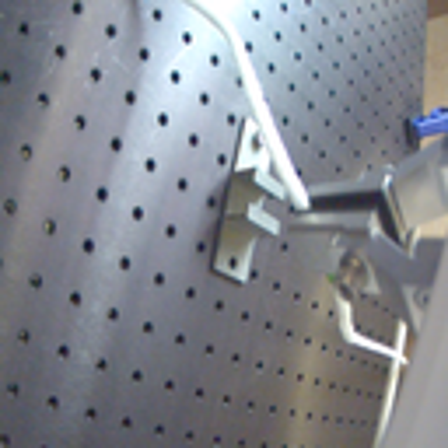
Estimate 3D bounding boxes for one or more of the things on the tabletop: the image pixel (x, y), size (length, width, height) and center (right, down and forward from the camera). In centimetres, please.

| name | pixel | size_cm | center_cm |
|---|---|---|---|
| metal bracket | [246, 218] | [8.5, 3.0, 2.8] | [2.0, -1.2, 25.3] |

